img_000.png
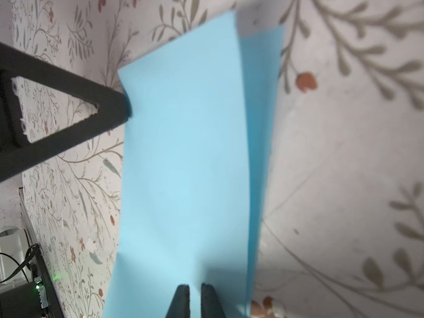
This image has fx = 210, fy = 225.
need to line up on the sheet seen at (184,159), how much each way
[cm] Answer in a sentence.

The planar move that aligns the end effector with the sheet seen at (184,159) is 0.5 cm left and 5.2 cm up.

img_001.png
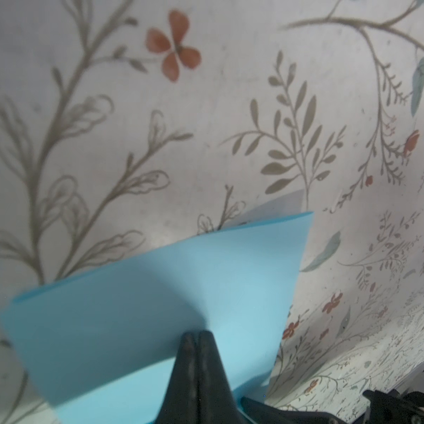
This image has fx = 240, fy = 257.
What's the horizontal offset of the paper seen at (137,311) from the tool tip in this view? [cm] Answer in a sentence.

Measured sideways from the fingers, the position of the paper seen at (137,311) is 1.9 cm left.

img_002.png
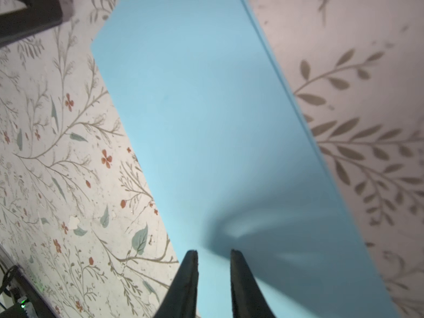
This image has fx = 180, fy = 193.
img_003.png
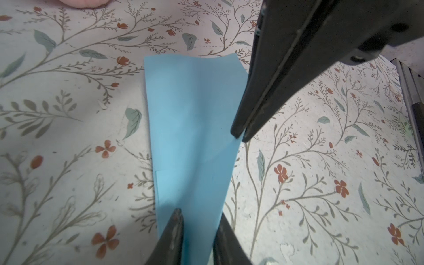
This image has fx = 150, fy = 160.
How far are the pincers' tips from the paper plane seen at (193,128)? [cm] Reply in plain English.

Straight-line range from the fingertips to the paper plane seen at (193,128): 6.7 cm.

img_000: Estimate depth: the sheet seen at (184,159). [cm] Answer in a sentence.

Relative to the camera, the sheet seen at (184,159) sits at a depth of 9.6 cm.

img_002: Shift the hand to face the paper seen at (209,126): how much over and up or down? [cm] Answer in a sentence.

The sideways and vertical offset from the gripper's axis to the paper seen at (209,126) is 0.1 cm left and 5.8 cm up.

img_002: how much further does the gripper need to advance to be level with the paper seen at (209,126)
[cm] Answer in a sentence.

Moving straight along its axis, the tool tip reaches the level of the paper seen at (209,126) after 3.0 cm.

